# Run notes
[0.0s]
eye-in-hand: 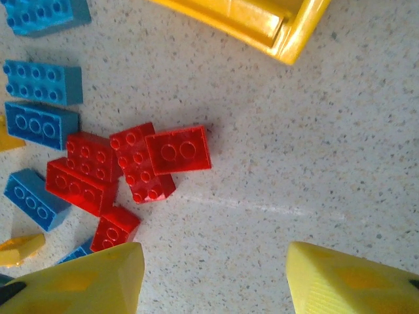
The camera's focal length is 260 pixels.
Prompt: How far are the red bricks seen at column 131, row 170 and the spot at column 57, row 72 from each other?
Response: About 9.8 centimetres.

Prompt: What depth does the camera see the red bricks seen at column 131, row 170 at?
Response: Somewhere near 21.1 centimetres.

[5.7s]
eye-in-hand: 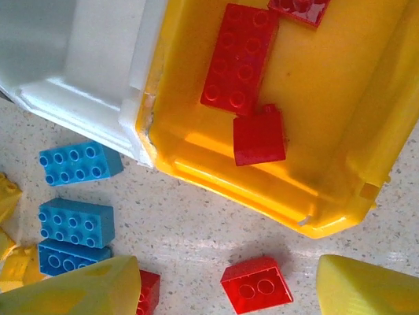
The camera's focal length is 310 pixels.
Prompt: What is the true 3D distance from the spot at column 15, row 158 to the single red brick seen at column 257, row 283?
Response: Close to 25.0 centimetres.

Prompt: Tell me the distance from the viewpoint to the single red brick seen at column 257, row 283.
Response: It's 23.0 centimetres away.

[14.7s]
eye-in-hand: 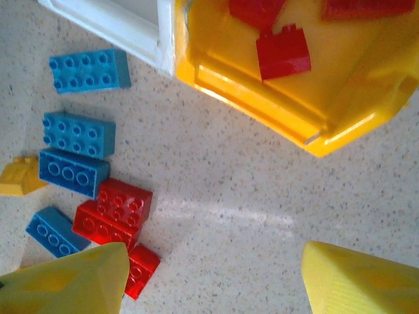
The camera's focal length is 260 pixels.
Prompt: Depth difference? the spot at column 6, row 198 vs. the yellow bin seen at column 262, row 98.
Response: That's about 13.8 centimetres.

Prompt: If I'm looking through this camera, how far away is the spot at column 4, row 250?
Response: The camera is 33.1 centimetres from the spot at column 4, row 250.

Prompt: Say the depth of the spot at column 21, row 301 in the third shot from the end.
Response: Depth: 5.7 centimetres.

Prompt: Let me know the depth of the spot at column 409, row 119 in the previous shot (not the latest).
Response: Estimated at 12.4 centimetres.

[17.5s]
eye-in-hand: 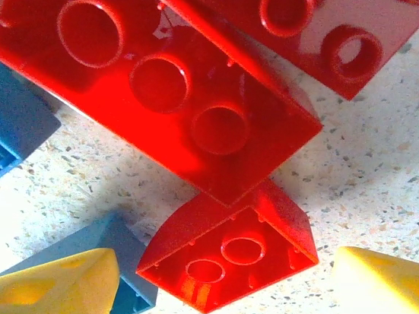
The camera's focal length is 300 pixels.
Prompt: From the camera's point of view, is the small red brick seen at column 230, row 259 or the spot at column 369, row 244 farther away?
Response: It would be the spot at column 369, row 244.

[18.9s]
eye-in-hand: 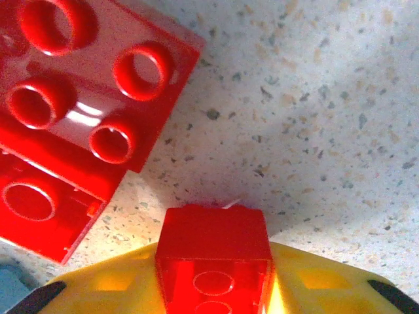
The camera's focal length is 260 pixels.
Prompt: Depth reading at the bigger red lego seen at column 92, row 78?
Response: I'd estimate 4.8 centimetres.

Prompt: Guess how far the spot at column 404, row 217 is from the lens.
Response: About 9.0 centimetres from the camera.

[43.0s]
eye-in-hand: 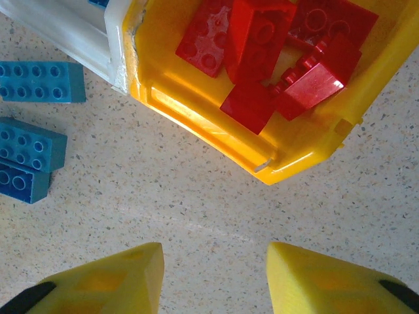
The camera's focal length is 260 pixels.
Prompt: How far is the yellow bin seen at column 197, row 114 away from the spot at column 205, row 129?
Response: I'd say 1.2 centimetres.

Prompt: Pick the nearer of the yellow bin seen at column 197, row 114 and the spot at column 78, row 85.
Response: The yellow bin seen at column 197, row 114 is closer.

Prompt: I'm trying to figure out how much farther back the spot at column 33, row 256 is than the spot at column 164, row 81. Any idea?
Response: I'd say 10.4 centimetres.

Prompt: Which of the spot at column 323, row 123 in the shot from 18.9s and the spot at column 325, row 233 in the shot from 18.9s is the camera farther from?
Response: The spot at column 325, row 233 in the shot from 18.9s is the more distant one.

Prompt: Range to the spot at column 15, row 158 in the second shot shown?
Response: The spot at column 15, row 158 in the second shot shown sits about 29.9 centimetres away.

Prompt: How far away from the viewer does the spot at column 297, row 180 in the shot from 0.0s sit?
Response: Looks like 19.2 centimetres.

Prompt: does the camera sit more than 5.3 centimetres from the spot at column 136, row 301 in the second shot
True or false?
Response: true

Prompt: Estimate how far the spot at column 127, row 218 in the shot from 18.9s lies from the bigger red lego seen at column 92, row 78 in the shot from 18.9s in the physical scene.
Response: Close to 6.1 centimetres.

